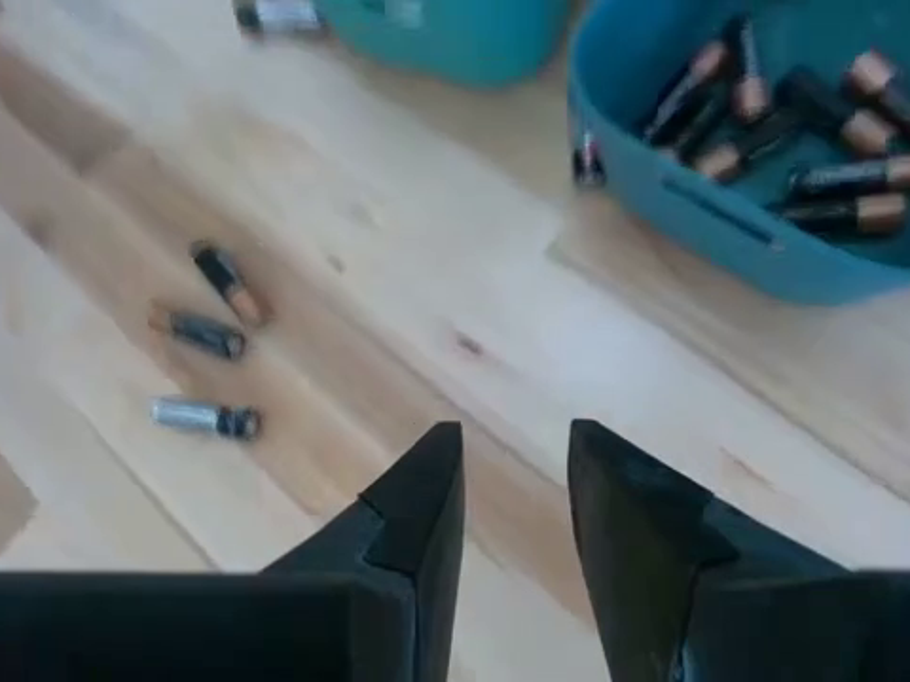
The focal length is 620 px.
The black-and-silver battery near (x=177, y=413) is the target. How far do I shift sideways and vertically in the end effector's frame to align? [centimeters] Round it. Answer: It's 14 centimeters to the left and 7 centimeters down.
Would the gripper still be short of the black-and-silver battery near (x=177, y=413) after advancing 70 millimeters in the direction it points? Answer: yes
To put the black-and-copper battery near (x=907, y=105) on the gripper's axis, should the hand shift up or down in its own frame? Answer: Move the gripper up.
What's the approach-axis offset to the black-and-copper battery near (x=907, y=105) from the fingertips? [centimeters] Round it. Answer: Around 16 centimeters forward.
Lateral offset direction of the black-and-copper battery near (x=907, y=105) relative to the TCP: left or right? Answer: It's right for the black-and-copper battery near (x=907, y=105).
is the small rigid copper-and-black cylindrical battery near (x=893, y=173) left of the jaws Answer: no
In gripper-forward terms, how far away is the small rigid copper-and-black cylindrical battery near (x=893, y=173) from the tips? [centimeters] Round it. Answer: 15 centimeters or so.
